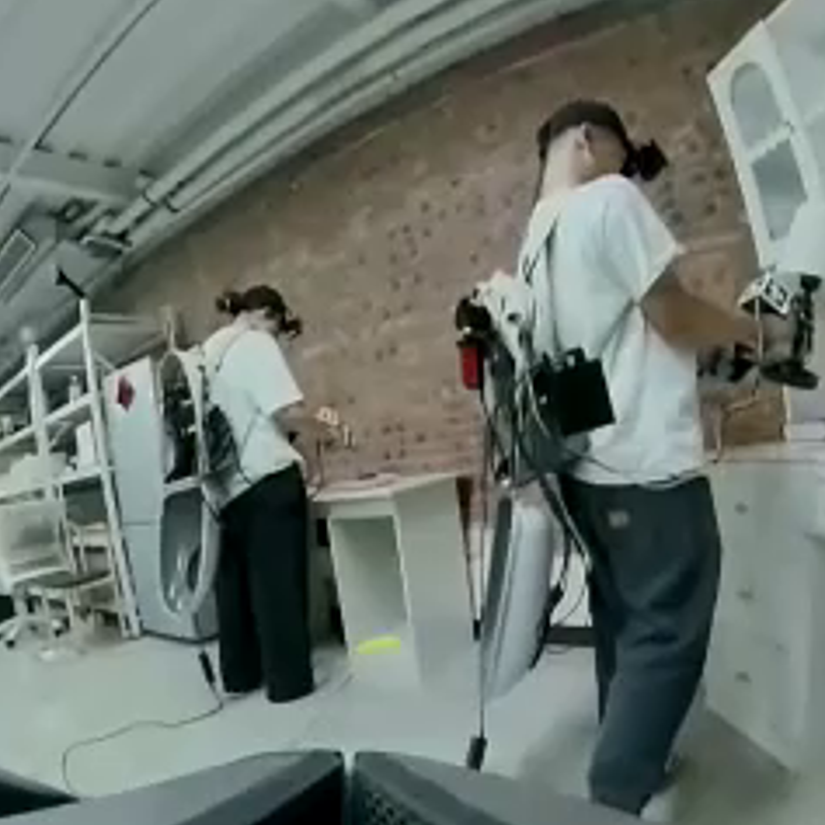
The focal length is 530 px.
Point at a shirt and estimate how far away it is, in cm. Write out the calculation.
Pixel: (248, 377)
Edges: (246, 321), (258, 477)
Size in the image = sqrt((258 - 246)^2 + (477 - 321)^2) = 156 px
Real size: about 54.9 cm
Depth = focal length * real size / size in the image = 530 * 54.9 / 156 = 186.5 cm
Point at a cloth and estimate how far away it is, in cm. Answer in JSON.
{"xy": [610, 245], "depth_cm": 81.7}
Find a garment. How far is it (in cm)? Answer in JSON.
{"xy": [262, 593], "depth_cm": 186.7}
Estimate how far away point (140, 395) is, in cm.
261.6
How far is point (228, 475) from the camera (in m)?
1.80
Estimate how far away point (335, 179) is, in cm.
243.0
